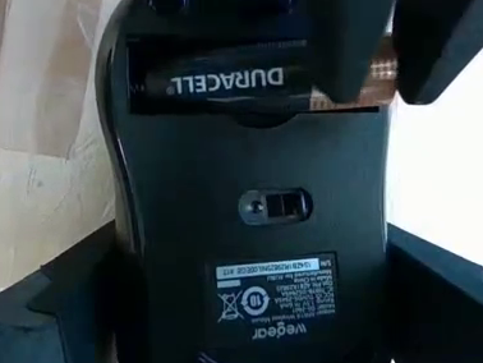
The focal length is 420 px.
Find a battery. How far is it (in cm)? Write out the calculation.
Pixel: (249, 77)
Edges: (263, 44), (266, 112)
Size in pixels = √((266 - 263)² + (112 - 44)²) = 68 px
Real size ≈ 1.3 cm
Distance = focal length · real size / size in pixels = 420 · 1.3 / 68 = 8.0 cm
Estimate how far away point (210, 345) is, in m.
0.07
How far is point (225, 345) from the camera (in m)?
0.07
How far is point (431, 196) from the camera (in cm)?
13.0
